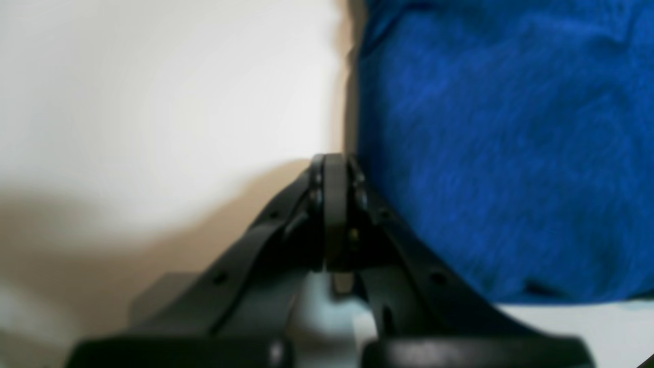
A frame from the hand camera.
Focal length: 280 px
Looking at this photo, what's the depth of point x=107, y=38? Around 0.108 meters.
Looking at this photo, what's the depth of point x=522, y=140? Around 0.127 meters.
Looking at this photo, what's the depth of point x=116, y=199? Around 0.108 meters.
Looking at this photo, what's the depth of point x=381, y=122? Around 0.118 meters.
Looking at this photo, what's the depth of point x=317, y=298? Around 0.118 meters.
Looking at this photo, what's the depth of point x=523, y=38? Around 0.127 meters.
